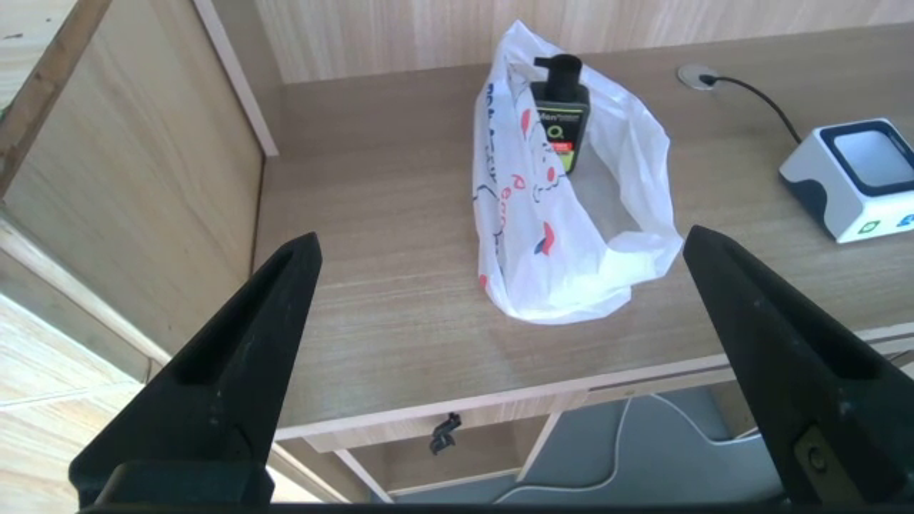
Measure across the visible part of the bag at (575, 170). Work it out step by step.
Real span ~ 20.2 cm
Endpoints: (473, 177), (668, 165)
Apparent span = sqrt((668 - 473)**2 + (177 - 165)**2) = 195 px
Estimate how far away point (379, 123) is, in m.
0.59
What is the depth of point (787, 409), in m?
0.09
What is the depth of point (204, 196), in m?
0.39
